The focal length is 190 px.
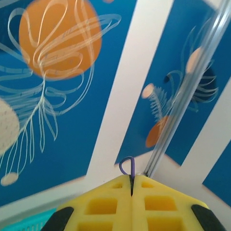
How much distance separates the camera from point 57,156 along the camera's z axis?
504mm

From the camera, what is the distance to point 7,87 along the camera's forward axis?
34.2 cm

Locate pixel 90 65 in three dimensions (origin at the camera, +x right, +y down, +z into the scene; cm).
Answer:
(-5.4, -11.1, 42.3)

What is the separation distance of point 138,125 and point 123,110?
0.13 meters

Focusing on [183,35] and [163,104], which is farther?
[163,104]

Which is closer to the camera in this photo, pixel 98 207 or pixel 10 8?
pixel 98 207

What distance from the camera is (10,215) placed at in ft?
1.66

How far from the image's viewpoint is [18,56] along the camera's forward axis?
32.7 centimetres

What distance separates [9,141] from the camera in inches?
15.60

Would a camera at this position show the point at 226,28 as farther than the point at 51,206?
Yes

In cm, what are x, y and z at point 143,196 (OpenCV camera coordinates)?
(1.1, 3.1, 7.0)

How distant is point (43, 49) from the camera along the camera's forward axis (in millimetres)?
345

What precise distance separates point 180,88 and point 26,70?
1.897ft

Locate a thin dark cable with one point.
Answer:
[128,166]

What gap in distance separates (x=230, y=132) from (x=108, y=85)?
49.1 cm

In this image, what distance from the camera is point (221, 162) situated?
69.3 centimetres

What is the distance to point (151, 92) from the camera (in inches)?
24.72

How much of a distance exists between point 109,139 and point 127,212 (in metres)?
0.56
